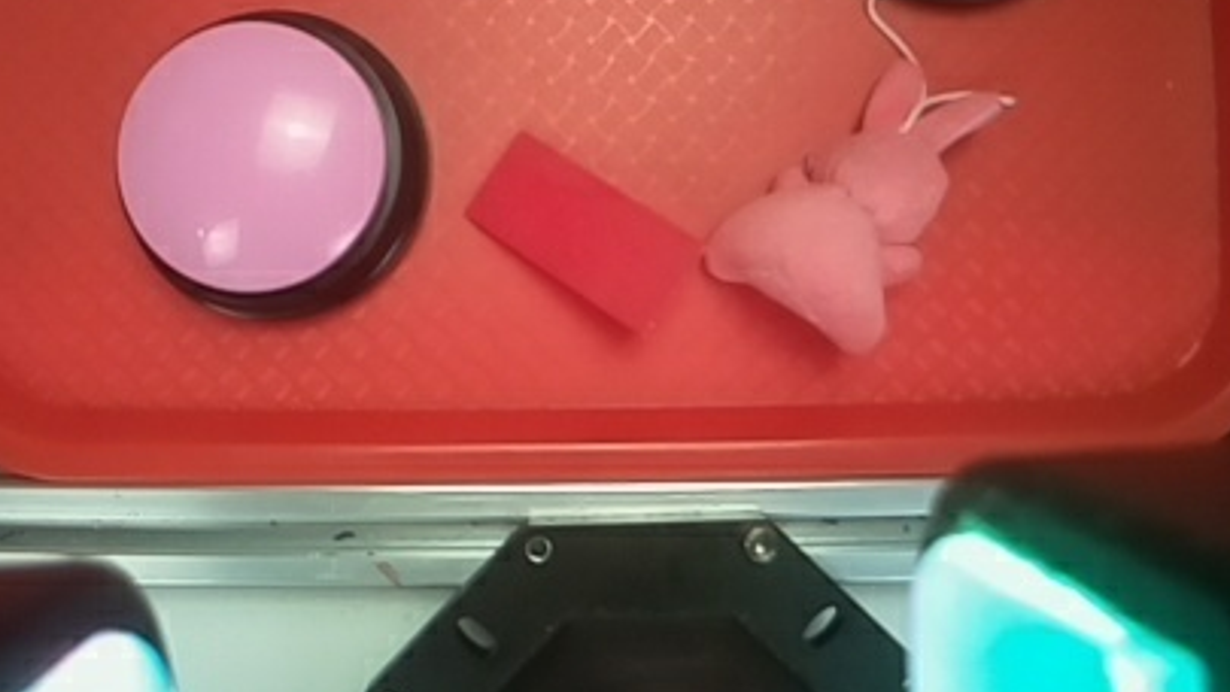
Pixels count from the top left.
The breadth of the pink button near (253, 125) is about 0.07 metres.
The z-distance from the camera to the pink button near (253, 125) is 0.25 metres.
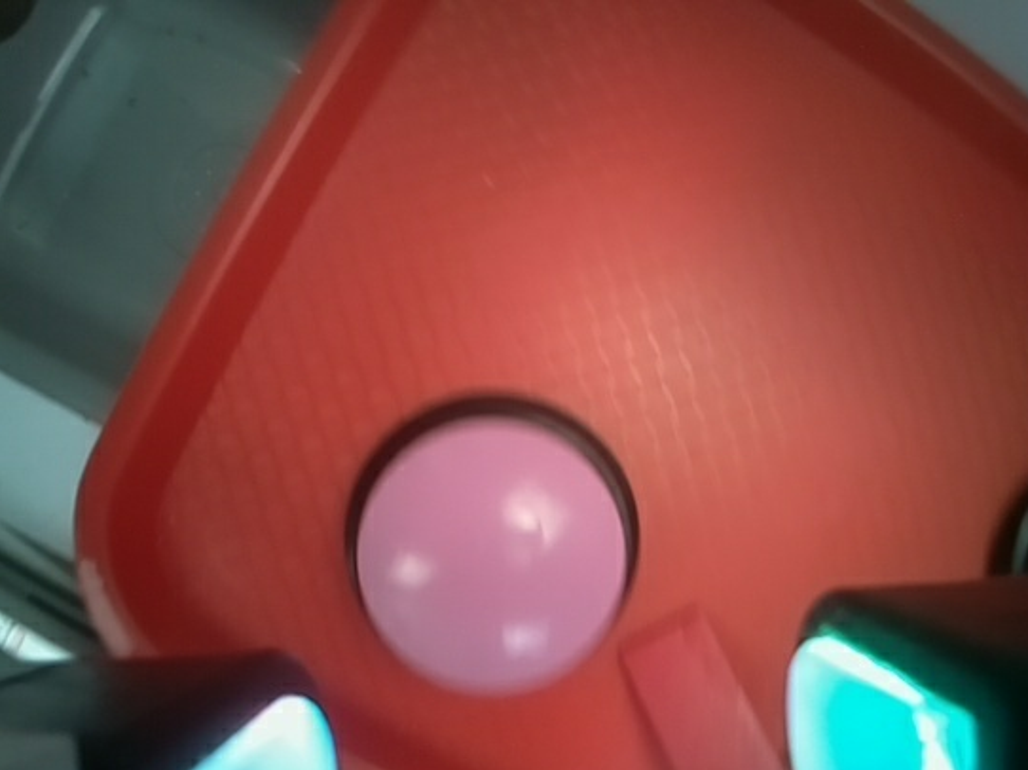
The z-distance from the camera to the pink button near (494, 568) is 0.16 metres.
